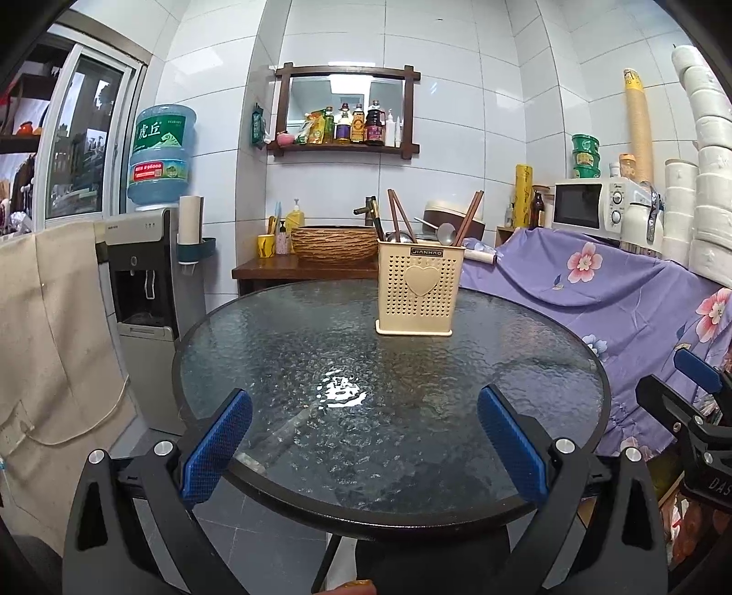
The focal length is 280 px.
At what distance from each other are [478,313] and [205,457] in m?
0.617

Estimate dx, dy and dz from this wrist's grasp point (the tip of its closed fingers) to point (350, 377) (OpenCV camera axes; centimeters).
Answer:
(-2.0, 5.4, 21.9)

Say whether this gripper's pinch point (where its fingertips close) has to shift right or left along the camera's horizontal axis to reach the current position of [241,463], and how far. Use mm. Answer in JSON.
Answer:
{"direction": "left", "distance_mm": 105}

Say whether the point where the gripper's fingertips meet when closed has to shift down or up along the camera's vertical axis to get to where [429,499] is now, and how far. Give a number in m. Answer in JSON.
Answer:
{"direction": "down", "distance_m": 0.115}

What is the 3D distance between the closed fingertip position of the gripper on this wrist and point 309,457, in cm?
14.0

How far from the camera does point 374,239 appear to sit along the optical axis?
1.093m

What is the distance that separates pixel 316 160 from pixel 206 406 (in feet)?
4.452

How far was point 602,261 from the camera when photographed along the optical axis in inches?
27.00

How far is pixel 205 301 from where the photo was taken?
1.082m

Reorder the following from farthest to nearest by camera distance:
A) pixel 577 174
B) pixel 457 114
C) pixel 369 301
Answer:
pixel 457 114 → pixel 577 174 → pixel 369 301

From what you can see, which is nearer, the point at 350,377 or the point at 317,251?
the point at 350,377

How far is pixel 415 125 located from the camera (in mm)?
1262

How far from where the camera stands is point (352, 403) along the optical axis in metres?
0.299

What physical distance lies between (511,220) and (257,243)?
1.363 metres

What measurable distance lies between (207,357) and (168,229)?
0.652m

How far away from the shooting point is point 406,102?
1193mm

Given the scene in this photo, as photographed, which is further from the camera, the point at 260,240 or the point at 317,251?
the point at 260,240

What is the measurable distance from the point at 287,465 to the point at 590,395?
0.393 m

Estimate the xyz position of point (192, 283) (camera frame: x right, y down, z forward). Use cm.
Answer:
(-67.5, -9.2, 94.2)

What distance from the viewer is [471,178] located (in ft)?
4.489

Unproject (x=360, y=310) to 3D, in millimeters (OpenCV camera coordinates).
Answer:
(-11, 5, 603)

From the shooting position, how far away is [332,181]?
1.343 meters

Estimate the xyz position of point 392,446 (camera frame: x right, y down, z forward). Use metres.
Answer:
(0.025, 0.129, 0.237)

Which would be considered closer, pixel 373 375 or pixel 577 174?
pixel 373 375

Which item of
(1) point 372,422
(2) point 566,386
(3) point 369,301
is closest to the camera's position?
(1) point 372,422

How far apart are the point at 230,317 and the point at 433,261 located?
0.397 meters

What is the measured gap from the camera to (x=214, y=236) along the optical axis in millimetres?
1003
